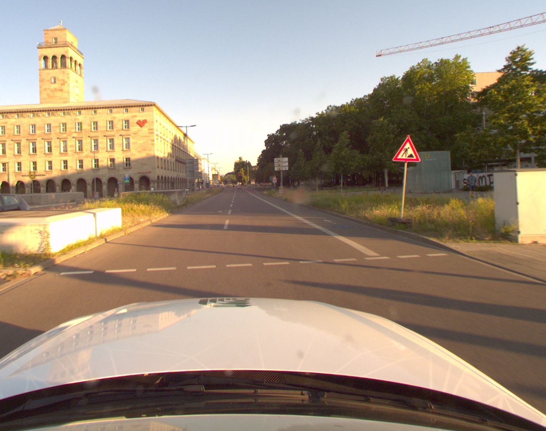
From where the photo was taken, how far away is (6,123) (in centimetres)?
5926

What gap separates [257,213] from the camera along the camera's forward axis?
18087 millimetres

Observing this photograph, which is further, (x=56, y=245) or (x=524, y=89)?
(x=524, y=89)

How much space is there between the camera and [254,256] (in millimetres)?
6921

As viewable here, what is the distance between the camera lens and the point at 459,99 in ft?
215

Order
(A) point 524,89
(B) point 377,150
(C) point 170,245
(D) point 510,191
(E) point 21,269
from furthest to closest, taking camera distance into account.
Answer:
1. (B) point 377,150
2. (A) point 524,89
3. (D) point 510,191
4. (C) point 170,245
5. (E) point 21,269

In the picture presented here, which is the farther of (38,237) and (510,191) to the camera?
(510,191)

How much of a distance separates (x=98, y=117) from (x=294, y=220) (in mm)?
65062

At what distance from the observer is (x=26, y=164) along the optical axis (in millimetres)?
60824

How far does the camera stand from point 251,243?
332 inches

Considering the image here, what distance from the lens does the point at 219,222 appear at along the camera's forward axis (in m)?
13.2

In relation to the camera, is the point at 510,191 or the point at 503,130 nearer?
the point at 510,191

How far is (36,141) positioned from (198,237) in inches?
2893

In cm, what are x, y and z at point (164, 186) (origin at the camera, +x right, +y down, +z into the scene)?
(-2655, -674, 7260)

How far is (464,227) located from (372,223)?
2721 mm

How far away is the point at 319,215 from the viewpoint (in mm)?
16644

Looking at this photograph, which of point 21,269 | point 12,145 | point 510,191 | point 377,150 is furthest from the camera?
point 12,145

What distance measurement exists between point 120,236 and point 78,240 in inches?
74.6

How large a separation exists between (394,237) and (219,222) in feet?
21.6

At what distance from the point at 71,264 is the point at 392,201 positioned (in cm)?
1555

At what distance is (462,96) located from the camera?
64983 mm

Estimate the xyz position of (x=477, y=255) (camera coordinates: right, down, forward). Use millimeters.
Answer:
(4043, 750, 7341)

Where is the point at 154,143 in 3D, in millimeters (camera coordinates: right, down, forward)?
(-26052, -15377, 64007)
